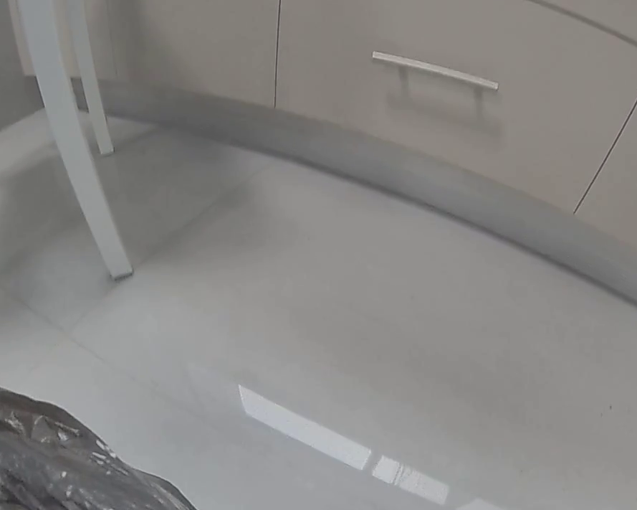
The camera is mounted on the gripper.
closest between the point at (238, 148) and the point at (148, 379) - the point at (148, 379)
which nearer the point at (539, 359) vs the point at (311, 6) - the point at (539, 359)
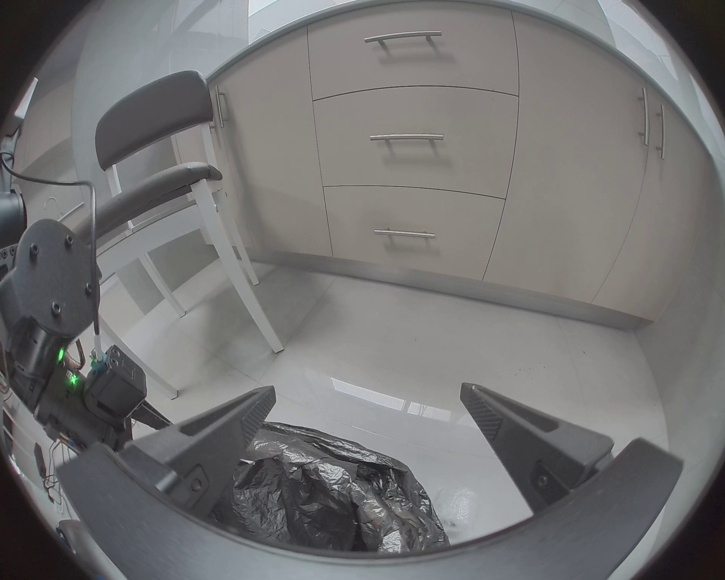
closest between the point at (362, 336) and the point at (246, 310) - the point at (362, 336)
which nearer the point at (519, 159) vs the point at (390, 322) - the point at (519, 159)
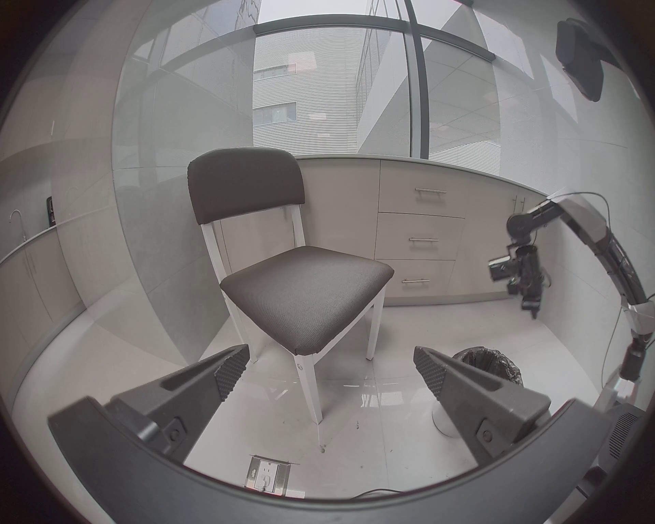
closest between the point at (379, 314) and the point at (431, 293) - the point at (379, 314)
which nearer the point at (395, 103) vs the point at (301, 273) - the point at (301, 273)
